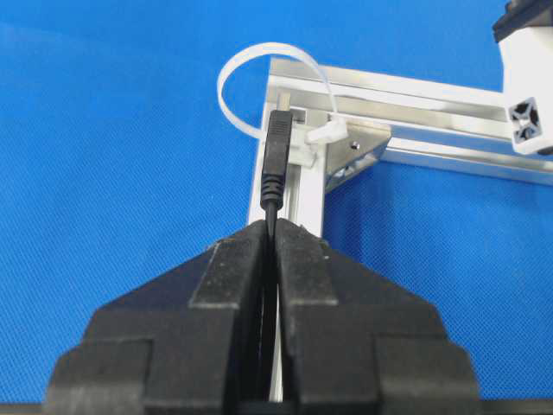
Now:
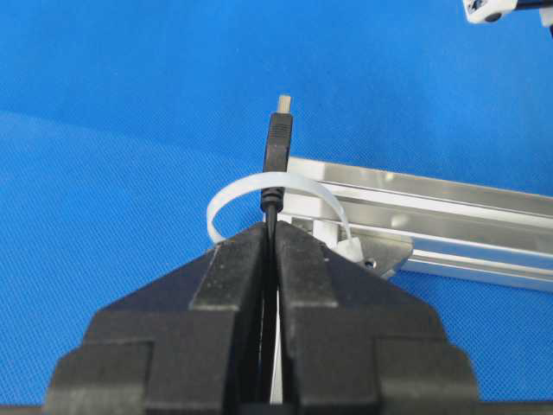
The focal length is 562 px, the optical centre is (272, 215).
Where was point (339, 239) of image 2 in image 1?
[327, 121]
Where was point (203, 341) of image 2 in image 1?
on the gripper
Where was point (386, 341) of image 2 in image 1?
on the gripper
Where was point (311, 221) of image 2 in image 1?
[304, 111]
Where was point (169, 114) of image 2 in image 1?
[178, 31]
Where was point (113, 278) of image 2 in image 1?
[132, 164]
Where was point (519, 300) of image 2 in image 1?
[485, 188]
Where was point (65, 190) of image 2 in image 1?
[87, 92]
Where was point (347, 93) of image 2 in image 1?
[339, 16]
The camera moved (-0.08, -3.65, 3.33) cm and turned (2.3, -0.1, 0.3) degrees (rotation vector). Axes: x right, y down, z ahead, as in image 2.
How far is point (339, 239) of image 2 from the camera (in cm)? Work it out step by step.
In image 1: (327, 121)
Lens distortion: small
With the camera's turn undone = (327, 121) rotated by (-2.3, 0.1, -0.3) degrees = (327, 144)
Shift in y = 144 - 239 = -95 px
Pixels from centre = 144 - 215 = -71 px
Depth = (focal length · move down - pixels from centre · move ahead) / shift = (562 · (-3.65) - (-71) · 3.33) / (-95) = (-2051.3 - (-236.43)) / (-95) = -1814.87 / (-95) = 19.1 cm
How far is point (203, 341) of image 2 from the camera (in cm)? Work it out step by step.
In image 1: it moves with the camera, so can't triangulate
Depth by eye ≈ 8.3 cm
